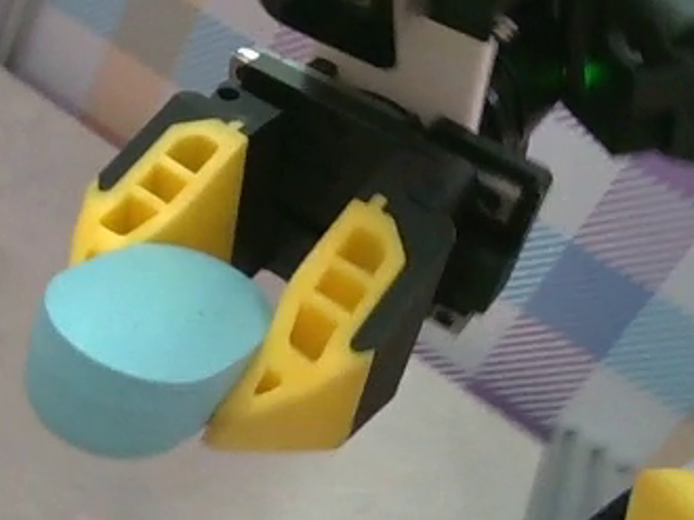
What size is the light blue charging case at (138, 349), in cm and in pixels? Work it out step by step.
True span ≈ 4.0 cm
Edge pixels: (39, 317), (237, 382)
Span in the image = sqrt((237 - 39)^2 + (382 - 317)^2) = 208 px
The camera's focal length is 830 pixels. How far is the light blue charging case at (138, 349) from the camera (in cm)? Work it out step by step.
Distance = focal length * true span / span in the image = 830 * 4.0 / 208 = 16.0 cm
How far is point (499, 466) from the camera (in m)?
0.709
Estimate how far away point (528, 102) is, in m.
0.275
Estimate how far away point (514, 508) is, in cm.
66.9
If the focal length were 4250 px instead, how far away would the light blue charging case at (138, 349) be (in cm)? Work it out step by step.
Distance = focal length * true span / span in the image = 4250 * 4.0 / 208 = 81.7 cm
